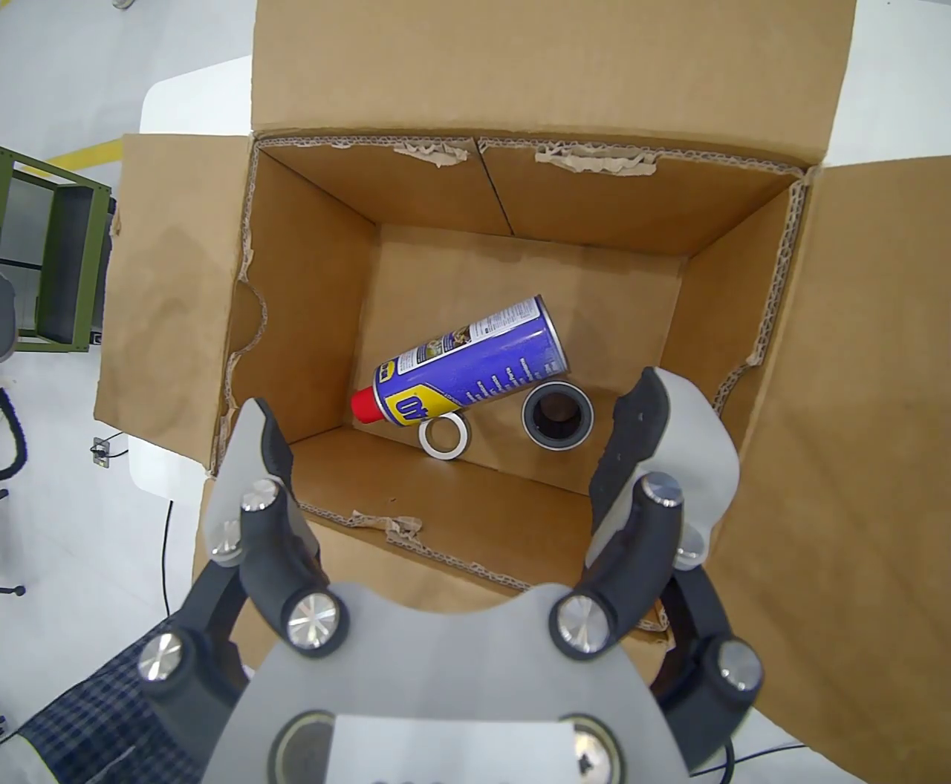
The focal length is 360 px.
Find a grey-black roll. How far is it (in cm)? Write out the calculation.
Position in the image: (556, 414)
Edge pixels: (521, 416), (594, 416)
Size in the image = 594 - 521 = 73 px
Real size: about 5.2 cm
Distance from the camera = focal length * real size / size in the image = 360 * 5.2 / 73 = 25.6 cm
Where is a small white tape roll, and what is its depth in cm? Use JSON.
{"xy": [445, 436], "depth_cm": 35.6}
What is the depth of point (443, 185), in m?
0.237
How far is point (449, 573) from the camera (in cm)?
19.9
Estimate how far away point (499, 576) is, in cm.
20.0
